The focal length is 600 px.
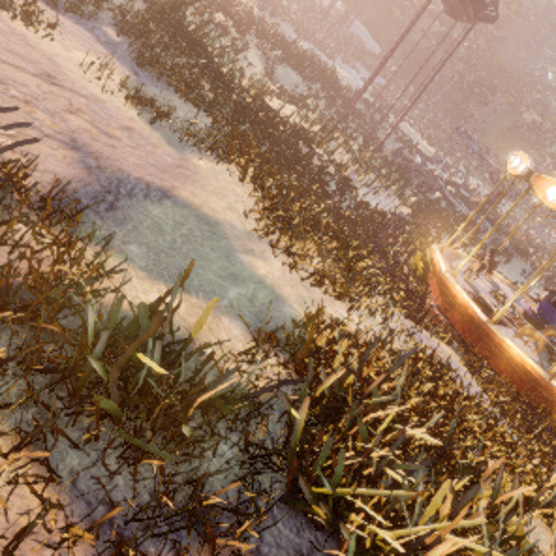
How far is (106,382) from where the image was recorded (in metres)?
5.39

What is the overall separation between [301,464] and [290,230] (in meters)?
6.44

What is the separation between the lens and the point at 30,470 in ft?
15.3

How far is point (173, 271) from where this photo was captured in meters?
7.92

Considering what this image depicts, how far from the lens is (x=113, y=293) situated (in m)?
6.83

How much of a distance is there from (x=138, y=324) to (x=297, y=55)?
34.5m

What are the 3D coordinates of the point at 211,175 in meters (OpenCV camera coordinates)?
(-1.11, -1.89, 11.38)

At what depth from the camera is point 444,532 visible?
529 centimetres

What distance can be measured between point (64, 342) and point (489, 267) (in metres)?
16.9

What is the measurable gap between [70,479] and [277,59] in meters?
31.0

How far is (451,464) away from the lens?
772 cm

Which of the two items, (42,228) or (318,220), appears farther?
(318,220)

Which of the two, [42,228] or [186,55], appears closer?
[42,228]

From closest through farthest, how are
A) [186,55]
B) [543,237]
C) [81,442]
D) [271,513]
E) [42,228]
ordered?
[81,442] < [271,513] < [42,228] < [186,55] < [543,237]

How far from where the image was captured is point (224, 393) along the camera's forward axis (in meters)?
6.17

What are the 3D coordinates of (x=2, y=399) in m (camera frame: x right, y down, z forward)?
(-1.98, 0.90, 5.01)

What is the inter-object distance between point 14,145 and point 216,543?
4.56m

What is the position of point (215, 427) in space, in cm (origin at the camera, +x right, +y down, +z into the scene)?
(-51, 136, 576)

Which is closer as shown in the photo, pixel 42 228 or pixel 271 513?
pixel 271 513

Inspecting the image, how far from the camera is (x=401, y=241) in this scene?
2246cm

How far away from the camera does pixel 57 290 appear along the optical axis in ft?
19.0

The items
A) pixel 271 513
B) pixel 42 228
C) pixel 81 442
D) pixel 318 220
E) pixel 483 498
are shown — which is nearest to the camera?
pixel 81 442

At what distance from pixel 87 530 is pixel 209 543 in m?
0.97
